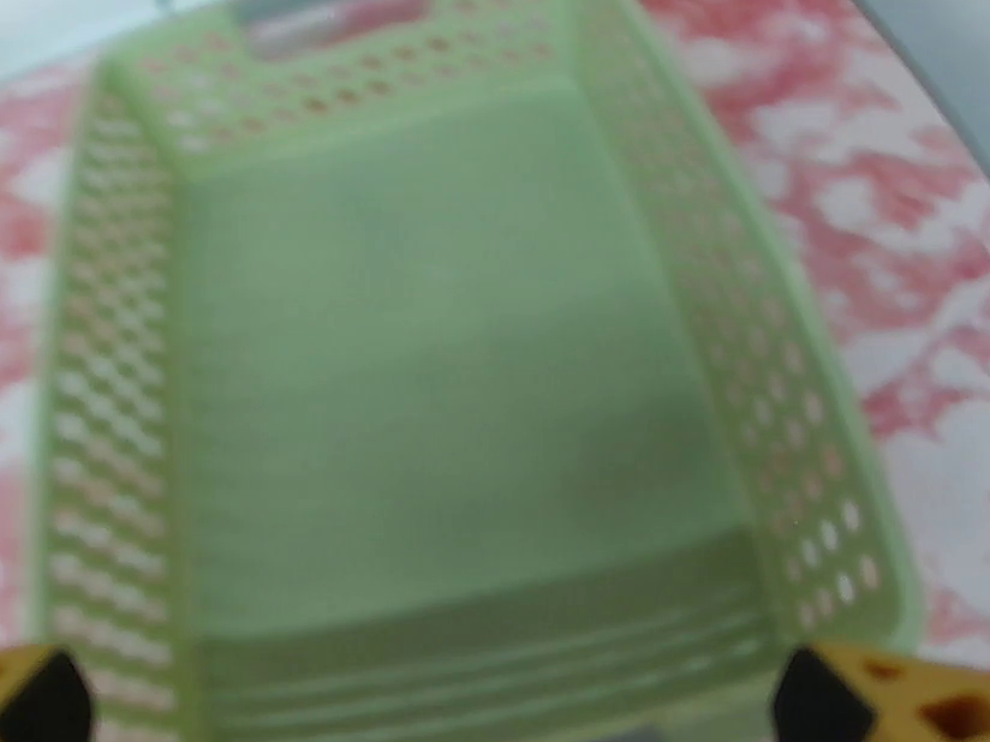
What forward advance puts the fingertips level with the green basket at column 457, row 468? 0.155 metres
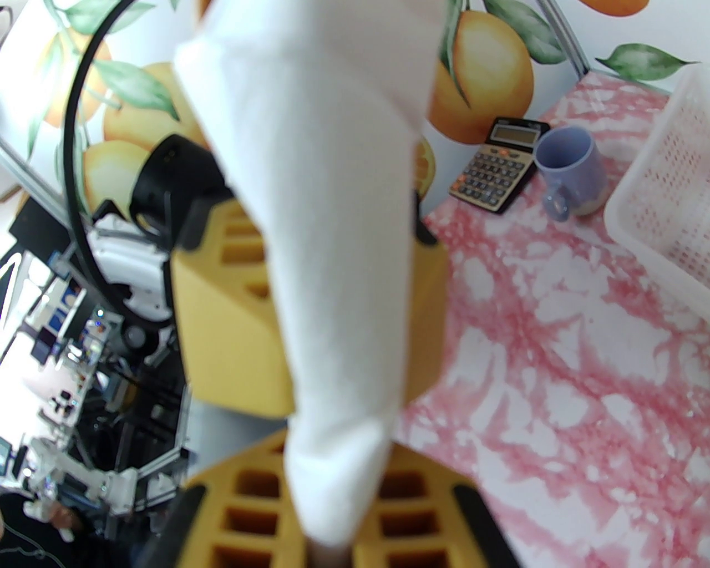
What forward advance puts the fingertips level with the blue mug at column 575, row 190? 0.307 metres
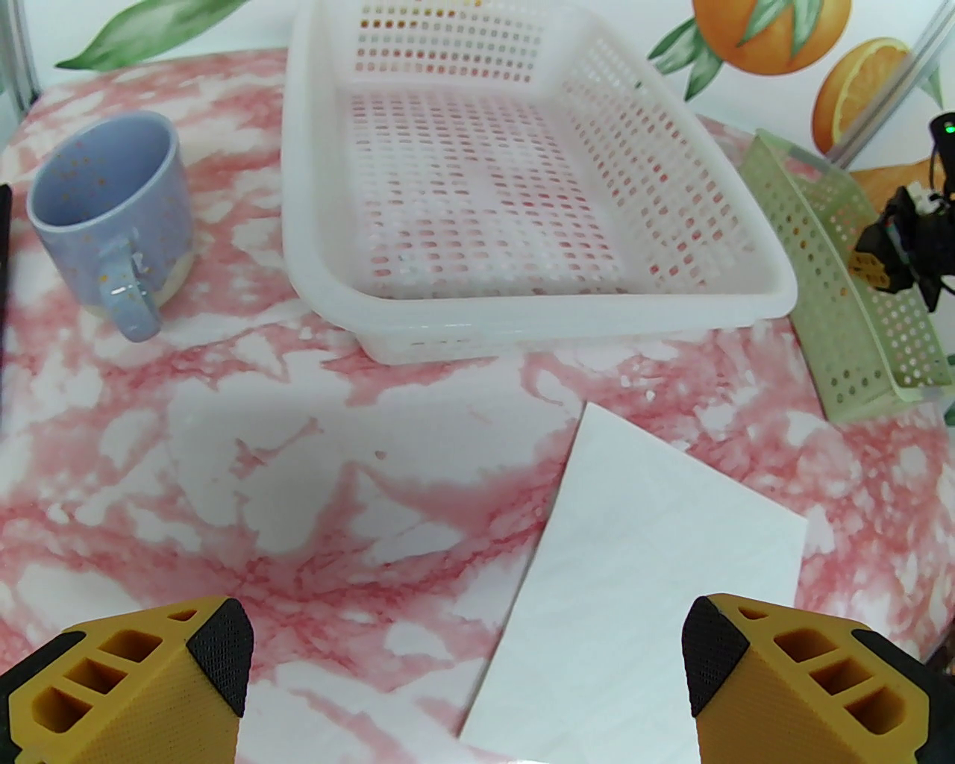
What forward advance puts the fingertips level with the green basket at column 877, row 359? 0.188 metres
